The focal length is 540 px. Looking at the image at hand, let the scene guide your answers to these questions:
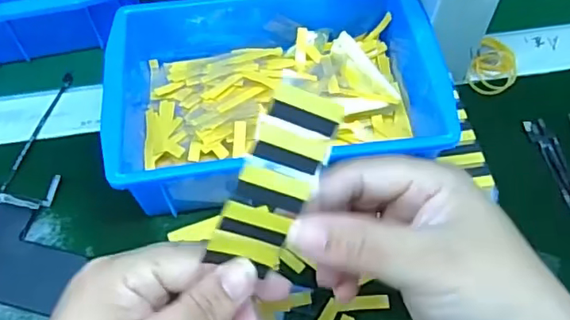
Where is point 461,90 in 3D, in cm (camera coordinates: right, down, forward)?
(12.7, -5.1, 38.8)

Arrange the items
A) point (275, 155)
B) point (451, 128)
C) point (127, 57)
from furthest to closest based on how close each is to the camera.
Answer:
1. point (127, 57)
2. point (451, 128)
3. point (275, 155)

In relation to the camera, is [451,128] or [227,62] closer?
[451,128]

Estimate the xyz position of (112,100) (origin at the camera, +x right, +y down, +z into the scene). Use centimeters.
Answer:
(-10.2, -3.6, 31.4)

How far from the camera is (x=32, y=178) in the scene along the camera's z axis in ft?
1.173

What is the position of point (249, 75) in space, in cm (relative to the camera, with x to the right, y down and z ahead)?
(-2.4, -5.9, 36.5)

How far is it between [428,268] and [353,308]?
0.403 feet

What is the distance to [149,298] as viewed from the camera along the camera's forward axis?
0.216 metres

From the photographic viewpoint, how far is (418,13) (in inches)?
13.23

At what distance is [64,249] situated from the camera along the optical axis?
1.115 feet

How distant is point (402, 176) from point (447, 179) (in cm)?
1.9

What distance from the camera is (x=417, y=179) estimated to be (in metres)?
0.228

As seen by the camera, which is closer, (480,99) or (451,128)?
(451,128)

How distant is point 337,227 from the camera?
0.212 m

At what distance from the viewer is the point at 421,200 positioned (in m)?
0.227

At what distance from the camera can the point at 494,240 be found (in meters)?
0.212

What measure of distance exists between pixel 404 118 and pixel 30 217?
25.1cm

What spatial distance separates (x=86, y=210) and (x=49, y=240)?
0.092ft

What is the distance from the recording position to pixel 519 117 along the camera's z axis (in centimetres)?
38.0

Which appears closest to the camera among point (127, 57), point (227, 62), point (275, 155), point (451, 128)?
point (275, 155)

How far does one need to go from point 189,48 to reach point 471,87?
21.0cm

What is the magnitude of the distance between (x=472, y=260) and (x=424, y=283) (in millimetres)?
20

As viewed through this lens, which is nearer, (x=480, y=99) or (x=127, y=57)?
(x=127, y=57)
